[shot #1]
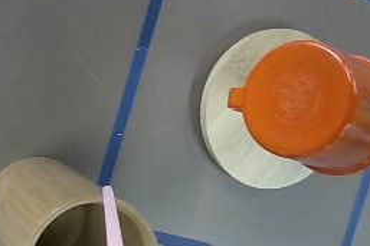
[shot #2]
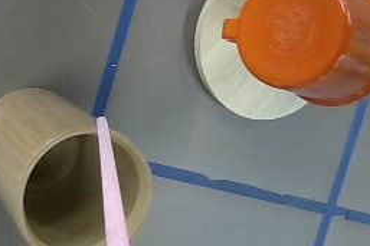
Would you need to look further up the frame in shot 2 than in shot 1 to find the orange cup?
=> yes
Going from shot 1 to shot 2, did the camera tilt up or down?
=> down
